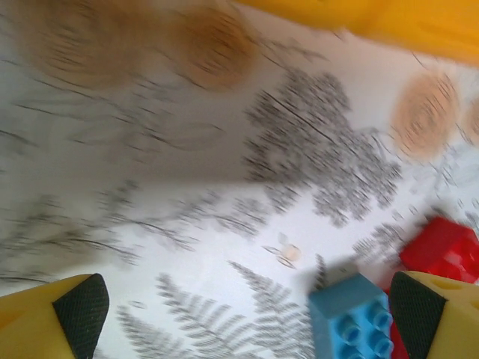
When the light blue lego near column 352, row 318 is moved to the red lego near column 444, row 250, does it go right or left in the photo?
Right.
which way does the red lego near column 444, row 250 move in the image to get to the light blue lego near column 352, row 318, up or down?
Down.
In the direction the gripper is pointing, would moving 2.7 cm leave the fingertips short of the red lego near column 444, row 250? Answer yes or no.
Yes.
